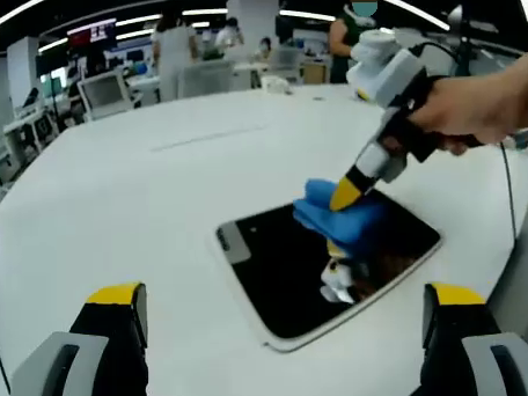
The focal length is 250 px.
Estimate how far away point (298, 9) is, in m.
4.941
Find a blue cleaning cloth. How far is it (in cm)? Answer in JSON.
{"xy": [353, 227], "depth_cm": 24.1}
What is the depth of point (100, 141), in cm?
58.4
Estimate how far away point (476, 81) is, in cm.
15.1
